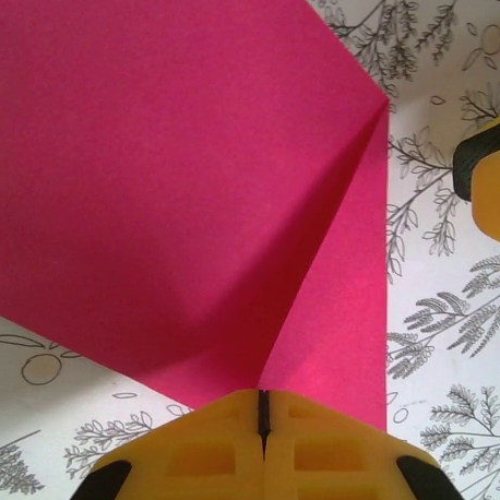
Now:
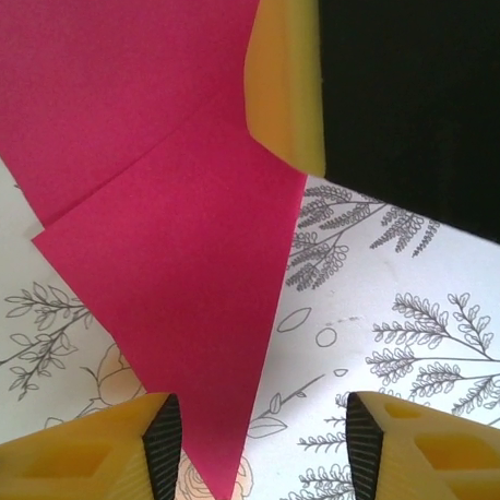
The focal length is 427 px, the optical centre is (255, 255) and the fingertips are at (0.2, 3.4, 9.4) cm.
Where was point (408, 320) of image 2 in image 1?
[454, 404]
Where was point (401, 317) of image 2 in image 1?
[450, 402]
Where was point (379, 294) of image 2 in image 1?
[442, 384]
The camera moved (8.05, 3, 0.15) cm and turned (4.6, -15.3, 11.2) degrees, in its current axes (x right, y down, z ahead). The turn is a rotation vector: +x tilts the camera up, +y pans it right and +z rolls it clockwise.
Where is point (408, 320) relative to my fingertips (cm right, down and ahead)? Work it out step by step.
In image 1: (454, 404)
Lens distortion: small
Without the rotation = (454, 404) rotated by (-4.6, 15.3, -11.2) degrees = (665, 414)
Parallax in x = 665 - 408 = 257 px
Pixels from centre = 665 - 255 = 410 px
Depth = (focal length * move right - pixels from centre * move ahead) / parallax = (427 * 8.05 - 410 * 0.15) / 257 = (3437.35 - 61.5) / 257 = 3375.85 / 257 = 13.1 cm
Right of the camera = (x - centre x) * depth / focal length = (408 - 255) * 13.1 / 427 = 4.7 cm
Down from the camera = (y - centre y) * depth / focal length = (320 - 255) * 13.1 / 427 = 2.0 cm
From the fingertips = (right, down, depth) - fingertips = (4.7, 2.0, 13.1) - (0.2, 3.4, 9.4) = (4.5, -1.4, 3.7) cm
Is that point where the fingertips would close? no
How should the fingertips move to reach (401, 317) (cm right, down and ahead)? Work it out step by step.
In image 1: (450, 402)
Lens distortion: small
Without the rotation = (450, 402) rotated by (-4.6, 15.3, -11.2) degrees = (658, 412)
Parallax in x = 658 - 401 = 257 px
Pixels from centre = 658 - 255 = 403 px
Depth = (focal length * move right - pixels from centre * move ahead) / parallax = (427 * 8.05 - 403 * 0.15) / 257 = (3437.35 - 60.45) / 257 = 3376.9 / 257 = 13.1 cm
Right of the camera = (x - centre x) * depth / focal length = (401 - 255) * 13.1 / 427 = 4.5 cm
Down from the camera = (y - centre y) * depth / focal length = (317 - 255) * 13.1 / 427 = 1.9 cm
From the fingertips = (right, down, depth) - fingertips = (4.5, 1.9, 13.1) - (0.2, 3.4, 9.4) = (4.3, -1.5, 3.7) cm
Is that point where the fingertips would close? no
